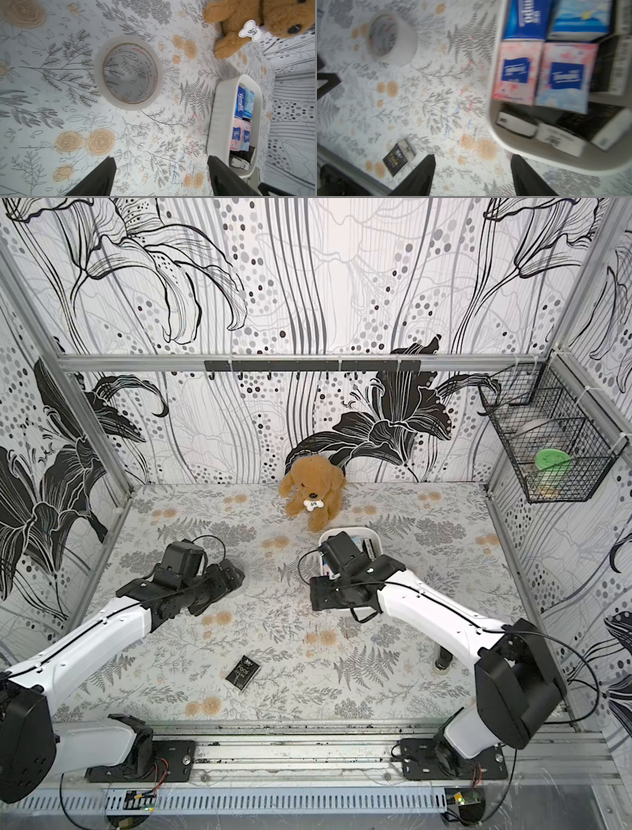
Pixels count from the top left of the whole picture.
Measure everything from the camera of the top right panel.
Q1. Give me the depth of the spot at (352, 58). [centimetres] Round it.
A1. Approx. 32 cm.

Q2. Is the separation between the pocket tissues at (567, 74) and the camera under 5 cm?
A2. No.

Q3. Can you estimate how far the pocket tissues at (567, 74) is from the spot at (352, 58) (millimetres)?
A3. Approx. 500 mm.

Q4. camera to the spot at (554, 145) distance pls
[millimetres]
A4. Approx. 126 mm.

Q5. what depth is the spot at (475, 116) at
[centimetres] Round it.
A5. Approx. 22 cm.

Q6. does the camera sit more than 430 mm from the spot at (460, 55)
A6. No.

